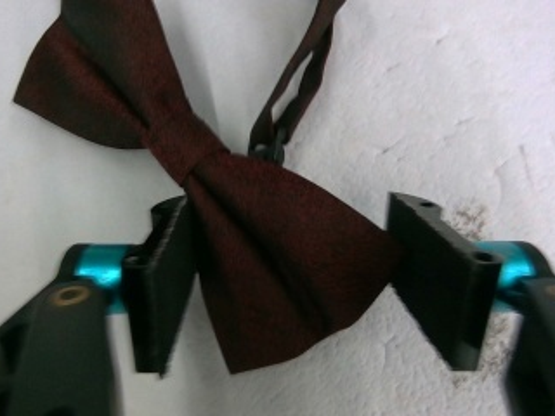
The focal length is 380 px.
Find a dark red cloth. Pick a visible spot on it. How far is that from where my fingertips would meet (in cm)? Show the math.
Where the fingertips would meet: pixel (281, 229), depth ≈ 11.2 cm
Dark red cloth: pixel (299, 259), depth ≈ 8.7 cm
Forward = object depth − fingertip depth = 8.7 − 11.2 = -2.5 cm
Right of the fingertips ≈ 0.2 cm
Down from the fingertips ≈ 0.5 cm
Distance = √(forward² + right² + down²) = √((-2.5)² + 0.2² + 0.5²) = 2.6 cm
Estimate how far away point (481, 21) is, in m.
0.126
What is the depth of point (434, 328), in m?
0.076
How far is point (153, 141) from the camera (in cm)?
9.6
